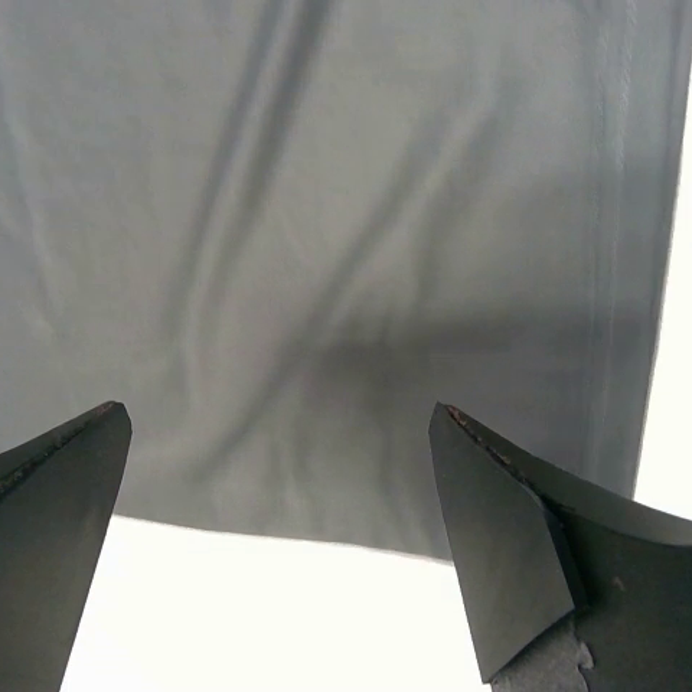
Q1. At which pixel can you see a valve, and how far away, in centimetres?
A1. Can't see any valve.

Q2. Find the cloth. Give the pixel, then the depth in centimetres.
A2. (274, 218), 22.2 centimetres

